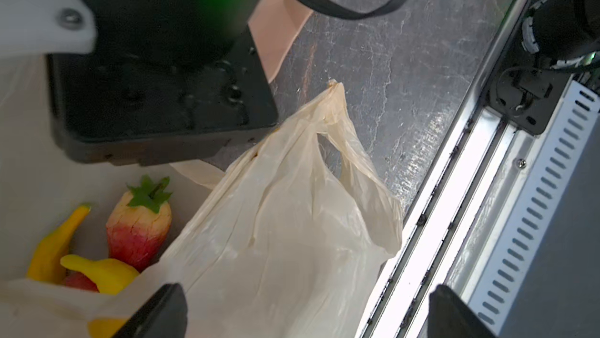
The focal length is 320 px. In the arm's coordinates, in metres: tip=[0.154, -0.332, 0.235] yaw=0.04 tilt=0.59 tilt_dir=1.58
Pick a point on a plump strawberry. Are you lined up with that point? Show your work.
Plump strawberry: pixel (137, 226)
Spot straight below the gripper: (295, 207)
Offset right in the image: about -0.135 m
Offset up in the image: about -0.010 m
Image right, in the arm's axes = (cos(yaw), sin(yaw)) = (cos(0.04), sin(0.04)) = (0.999, 0.040)
Image up, in the arm's axes = (-sin(yaw), cos(yaw)) = (-0.040, 0.999)
Move = offset right * image right + offset up * image up = -0.135 * (0.999, 0.040) + (-0.010) * (-0.040, 0.999) = (-0.134, -0.015) m
Goal = tip + move = (0.154, -0.332) + (-0.134, -0.015) = (0.020, -0.347) m
Distance to move = sqrt((-0.134)^2 + (-0.015)^2) = 0.135 m
Lined up (within 0.02 m)? 0.135 >= 0.02, so no
